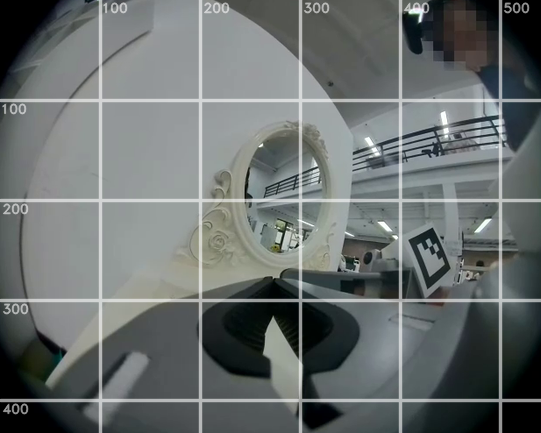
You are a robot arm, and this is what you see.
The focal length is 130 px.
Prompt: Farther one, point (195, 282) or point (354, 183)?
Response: Point (354, 183).

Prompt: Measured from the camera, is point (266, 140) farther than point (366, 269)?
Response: Yes.

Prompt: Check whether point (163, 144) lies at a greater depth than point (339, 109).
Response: No.

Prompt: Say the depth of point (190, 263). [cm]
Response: 36.3 cm.

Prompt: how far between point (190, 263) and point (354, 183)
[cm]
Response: 365.0 cm.

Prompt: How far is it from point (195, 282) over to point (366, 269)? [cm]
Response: 45.2 cm.

